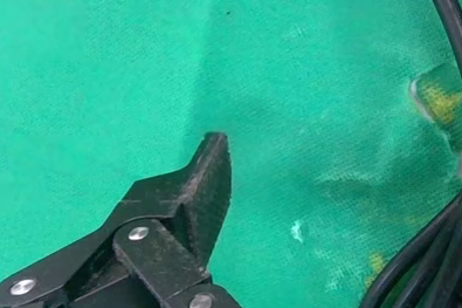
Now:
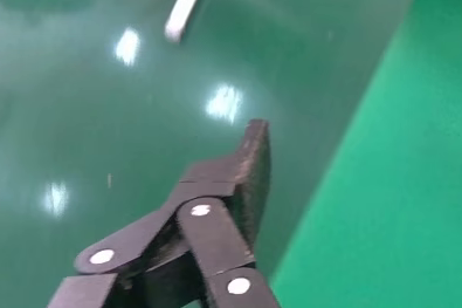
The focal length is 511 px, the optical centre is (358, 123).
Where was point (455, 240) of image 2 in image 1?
out of view
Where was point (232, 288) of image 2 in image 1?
on the gripper
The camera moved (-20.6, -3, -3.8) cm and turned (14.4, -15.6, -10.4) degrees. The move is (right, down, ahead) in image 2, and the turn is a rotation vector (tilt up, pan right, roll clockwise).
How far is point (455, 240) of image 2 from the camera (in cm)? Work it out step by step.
Match in image 1: out of view, so can't triangulate
Depth by eye ≈ 31.9 cm
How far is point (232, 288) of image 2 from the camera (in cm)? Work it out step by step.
Match in image 1: it moves with the camera, so can't triangulate
Depth by eye ≈ 9.1 cm
